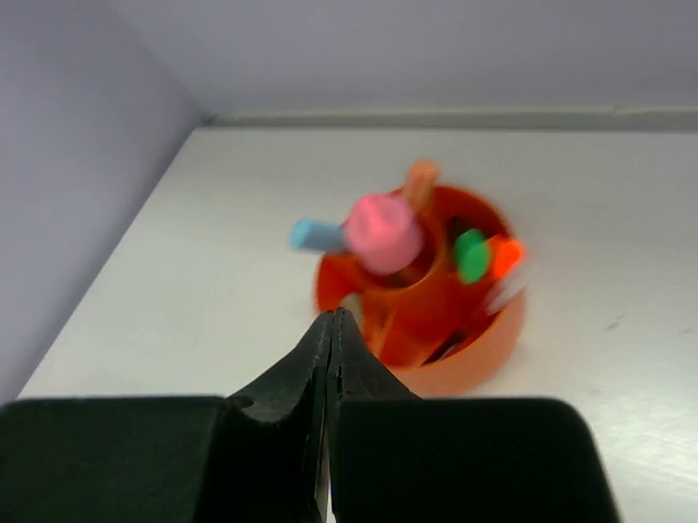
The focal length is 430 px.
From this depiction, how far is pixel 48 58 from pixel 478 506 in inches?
27.65

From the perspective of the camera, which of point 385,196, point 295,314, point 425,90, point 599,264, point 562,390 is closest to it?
point 385,196

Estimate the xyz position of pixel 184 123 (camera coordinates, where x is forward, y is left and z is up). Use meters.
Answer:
(0.710, 0.275, 0.234)

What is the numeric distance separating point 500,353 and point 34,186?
602 mm

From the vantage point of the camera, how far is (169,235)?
60.2cm

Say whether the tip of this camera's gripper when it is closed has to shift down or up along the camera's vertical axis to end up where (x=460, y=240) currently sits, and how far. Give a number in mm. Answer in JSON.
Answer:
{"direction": "up", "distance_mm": 33}

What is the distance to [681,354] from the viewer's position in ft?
0.948

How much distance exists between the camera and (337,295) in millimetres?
325

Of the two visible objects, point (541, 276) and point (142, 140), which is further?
point (142, 140)

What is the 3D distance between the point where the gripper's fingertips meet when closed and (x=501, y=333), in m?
0.163

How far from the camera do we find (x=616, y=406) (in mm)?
290

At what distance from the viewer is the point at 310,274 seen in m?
0.461

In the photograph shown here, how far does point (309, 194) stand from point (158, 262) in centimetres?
23.4

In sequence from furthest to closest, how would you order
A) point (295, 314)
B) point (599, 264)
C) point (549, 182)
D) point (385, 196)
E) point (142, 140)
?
point (142, 140) → point (295, 314) → point (549, 182) → point (599, 264) → point (385, 196)

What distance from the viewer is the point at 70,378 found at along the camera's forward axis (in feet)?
1.774

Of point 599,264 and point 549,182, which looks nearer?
point 599,264

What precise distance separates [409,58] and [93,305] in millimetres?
530

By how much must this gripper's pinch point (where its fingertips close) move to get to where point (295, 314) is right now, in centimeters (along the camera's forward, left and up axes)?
(29.4, 5.2, -3.2)

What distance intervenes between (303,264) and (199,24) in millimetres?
389

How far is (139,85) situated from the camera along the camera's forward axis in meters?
0.637

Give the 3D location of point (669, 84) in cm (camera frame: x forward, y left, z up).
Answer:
(38.6, -28.8, 16.3)

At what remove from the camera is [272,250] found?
0.504 metres

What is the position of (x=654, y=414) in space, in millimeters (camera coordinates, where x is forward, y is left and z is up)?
(279, -199, -98)

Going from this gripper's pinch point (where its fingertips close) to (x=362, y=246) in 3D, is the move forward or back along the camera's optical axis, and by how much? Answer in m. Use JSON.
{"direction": "forward", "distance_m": 0.114}

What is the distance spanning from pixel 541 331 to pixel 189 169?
0.558m

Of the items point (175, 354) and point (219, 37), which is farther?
point (219, 37)

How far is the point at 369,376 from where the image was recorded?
0.287 ft
